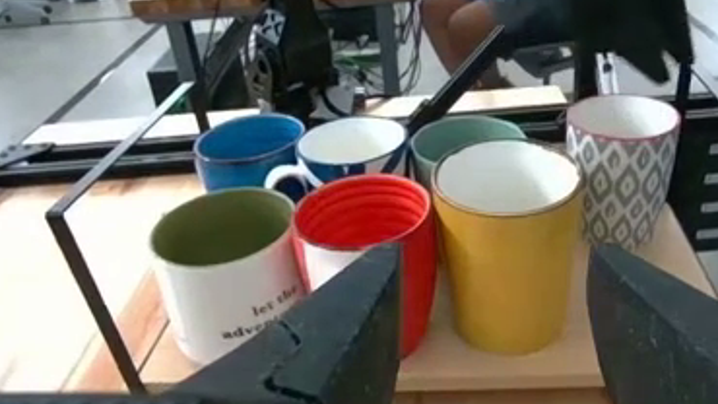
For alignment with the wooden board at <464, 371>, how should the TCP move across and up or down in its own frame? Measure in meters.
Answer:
right by 0.001 meters, down by 0.213 meters
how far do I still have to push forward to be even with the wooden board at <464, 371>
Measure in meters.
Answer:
0.242 meters
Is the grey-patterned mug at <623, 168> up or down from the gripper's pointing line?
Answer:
down
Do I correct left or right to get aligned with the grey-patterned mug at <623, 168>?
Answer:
right
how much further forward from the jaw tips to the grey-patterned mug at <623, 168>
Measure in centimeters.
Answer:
33.8 centimeters
